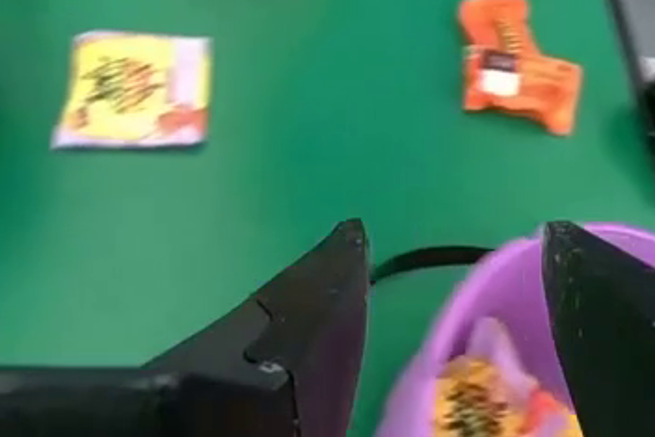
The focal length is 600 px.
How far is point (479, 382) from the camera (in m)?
0.30
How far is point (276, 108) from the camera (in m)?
0.40
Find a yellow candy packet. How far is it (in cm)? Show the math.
Position in the image: (138, 101)
Endpoints: (69, 90), (209, 90)
Size in pixels = 209 − 69 = 140 px
Real size ≈ 8.1 cm
Distance from the camera = focal length × real size ÷ size in pixels = 600 × 8.1 ÷ 140 = 34.7 cm
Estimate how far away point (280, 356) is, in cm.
6.1
